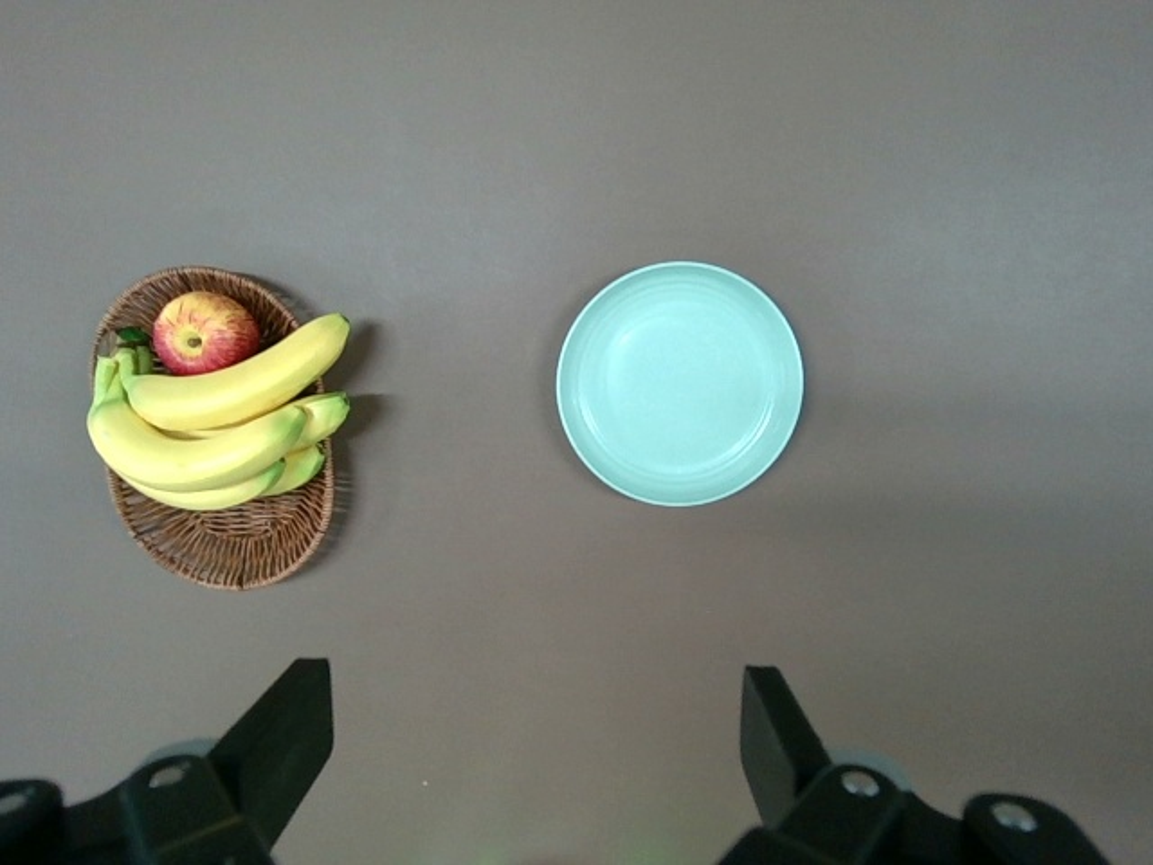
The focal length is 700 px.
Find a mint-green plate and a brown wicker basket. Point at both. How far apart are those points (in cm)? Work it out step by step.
Mint-green plate: at (678, 370), depth ≈ 58.4 cm
Brown wicker basket: at (254, 545), depth ≈ 62.9 cm
Difference across the image ≈ 40.6 cm
Depth difference = 62.9 - 58.4 = 4.5 cm
Distance = √(difference across the image² + depth difference²) = √(40.6² + 4.5²) = 40.8 cm
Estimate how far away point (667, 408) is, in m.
0.589
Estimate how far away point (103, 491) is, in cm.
64.4
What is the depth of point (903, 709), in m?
0.629
